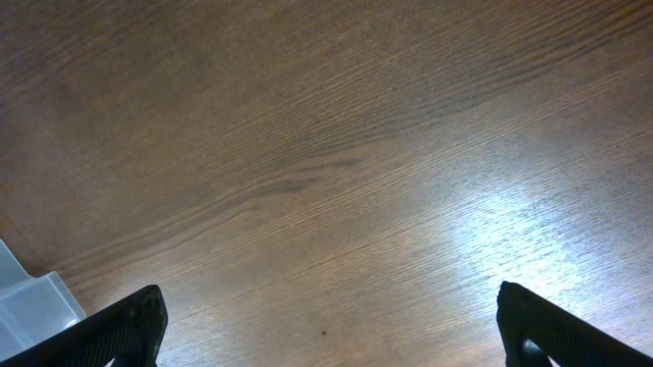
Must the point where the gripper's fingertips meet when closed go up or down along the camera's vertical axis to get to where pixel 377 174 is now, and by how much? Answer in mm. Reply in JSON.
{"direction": "up", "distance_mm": 41}

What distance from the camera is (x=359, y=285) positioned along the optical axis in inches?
12.31

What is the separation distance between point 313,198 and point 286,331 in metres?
0.143

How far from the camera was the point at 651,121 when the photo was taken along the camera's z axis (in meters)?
0.264

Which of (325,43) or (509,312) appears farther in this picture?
(325,43)

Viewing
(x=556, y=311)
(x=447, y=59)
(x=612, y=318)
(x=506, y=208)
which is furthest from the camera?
(x=612, y=318)

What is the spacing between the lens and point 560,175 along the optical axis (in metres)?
0.278

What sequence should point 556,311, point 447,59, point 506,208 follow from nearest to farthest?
1. point 556,311
2. point 447,59
3. point 506,208

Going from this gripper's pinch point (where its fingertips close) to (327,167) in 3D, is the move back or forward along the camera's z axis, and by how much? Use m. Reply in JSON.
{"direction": "forward", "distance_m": 0.190}

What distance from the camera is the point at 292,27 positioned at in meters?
0.258

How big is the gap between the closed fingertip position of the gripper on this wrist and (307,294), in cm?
23.5

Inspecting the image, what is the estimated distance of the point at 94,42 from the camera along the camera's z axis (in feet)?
0.875

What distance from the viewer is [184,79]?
27.1 centimetres

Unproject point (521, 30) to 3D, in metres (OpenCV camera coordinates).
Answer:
(0.152, -0.117, 0.251)

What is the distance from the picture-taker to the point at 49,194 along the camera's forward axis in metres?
0.302

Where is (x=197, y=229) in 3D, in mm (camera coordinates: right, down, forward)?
(-116, 44, 305)

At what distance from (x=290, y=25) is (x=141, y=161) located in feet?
0.569

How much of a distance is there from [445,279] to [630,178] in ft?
0.575

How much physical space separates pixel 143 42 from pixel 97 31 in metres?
0.038

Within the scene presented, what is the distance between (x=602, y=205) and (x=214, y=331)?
0.378 m

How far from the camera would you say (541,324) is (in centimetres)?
7.3

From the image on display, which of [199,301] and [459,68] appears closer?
[459,68]

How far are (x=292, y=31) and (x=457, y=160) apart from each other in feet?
0.562

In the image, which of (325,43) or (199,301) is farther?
(199,301)

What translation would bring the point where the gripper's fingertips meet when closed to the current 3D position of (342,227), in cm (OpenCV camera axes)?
(1.7, 0.6, 20.4)

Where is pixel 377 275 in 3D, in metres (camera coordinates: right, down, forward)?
(0.050, 0.088, 0.309)

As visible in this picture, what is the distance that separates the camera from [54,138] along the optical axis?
0.946 ft
